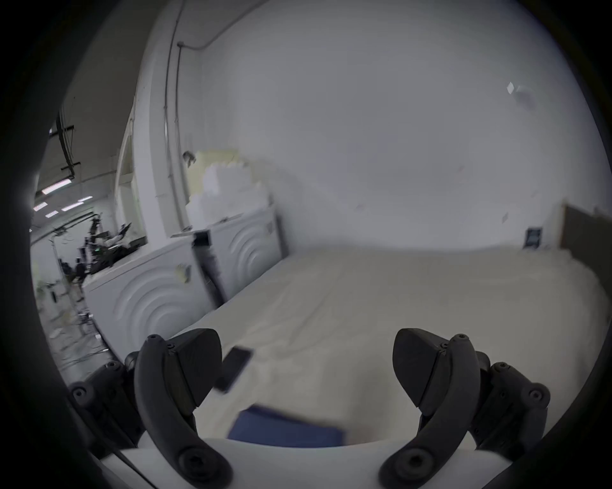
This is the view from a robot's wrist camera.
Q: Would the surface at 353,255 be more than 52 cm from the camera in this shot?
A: yes
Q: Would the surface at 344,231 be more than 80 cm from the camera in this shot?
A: yes
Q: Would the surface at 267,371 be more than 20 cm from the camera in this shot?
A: yes
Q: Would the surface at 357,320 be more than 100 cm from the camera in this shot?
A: no
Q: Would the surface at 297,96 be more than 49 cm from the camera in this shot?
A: yes
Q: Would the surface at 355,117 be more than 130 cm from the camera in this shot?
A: no
